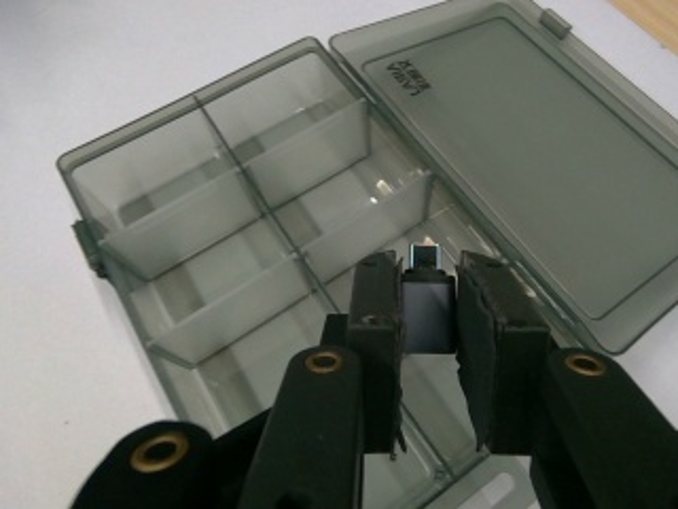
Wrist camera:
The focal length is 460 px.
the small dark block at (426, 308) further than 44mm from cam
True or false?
true

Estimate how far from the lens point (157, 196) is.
roughly 244mm

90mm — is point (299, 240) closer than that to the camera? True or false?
false

